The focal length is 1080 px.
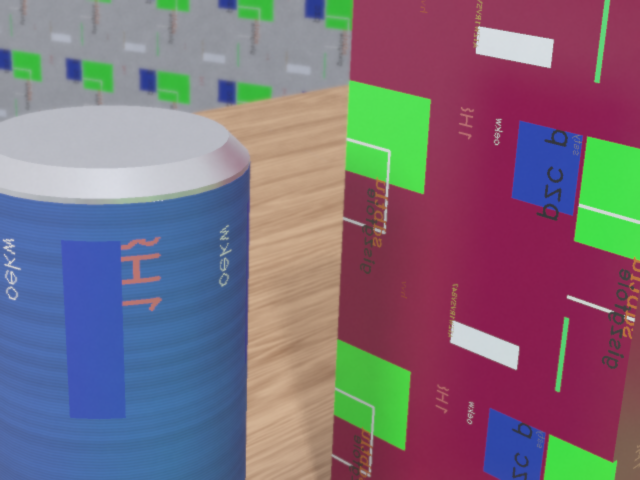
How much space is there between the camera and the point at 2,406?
201 millimetres

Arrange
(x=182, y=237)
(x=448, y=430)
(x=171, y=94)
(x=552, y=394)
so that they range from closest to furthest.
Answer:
(x=182, y=237) → (x=552, y=394) → (x=448, y=430) → (x=171, y=94)

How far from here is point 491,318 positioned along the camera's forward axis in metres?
0.252

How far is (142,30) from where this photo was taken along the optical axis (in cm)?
295.2

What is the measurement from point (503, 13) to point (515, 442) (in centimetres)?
9.9

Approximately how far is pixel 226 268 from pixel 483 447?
0.096 meters

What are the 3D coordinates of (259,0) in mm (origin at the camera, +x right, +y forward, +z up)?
(-155, 2774, 613)

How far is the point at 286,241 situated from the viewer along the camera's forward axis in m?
0.534

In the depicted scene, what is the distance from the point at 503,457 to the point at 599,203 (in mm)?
70

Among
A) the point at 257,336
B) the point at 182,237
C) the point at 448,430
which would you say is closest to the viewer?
the point at 182,237

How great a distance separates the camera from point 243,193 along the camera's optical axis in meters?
0.201

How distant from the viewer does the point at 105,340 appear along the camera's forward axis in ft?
0.620

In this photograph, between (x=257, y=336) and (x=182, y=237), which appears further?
(x=257, y=336)

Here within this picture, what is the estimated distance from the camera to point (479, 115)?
24.1cm

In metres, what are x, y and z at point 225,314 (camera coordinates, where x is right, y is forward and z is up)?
(-0.018, 0.202, -0.014)

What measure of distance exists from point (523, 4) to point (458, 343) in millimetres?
82

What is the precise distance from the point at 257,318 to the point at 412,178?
0.659 ft

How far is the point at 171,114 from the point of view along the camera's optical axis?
21.9 centimetres

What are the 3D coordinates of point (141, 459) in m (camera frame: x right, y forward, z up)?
(-0.033, 0.199, -0.040)

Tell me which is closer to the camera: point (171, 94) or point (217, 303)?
point (217, 303)

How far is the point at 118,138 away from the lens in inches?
7.88

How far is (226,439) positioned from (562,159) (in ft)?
0.297

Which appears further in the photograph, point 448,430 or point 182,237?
point 448,430
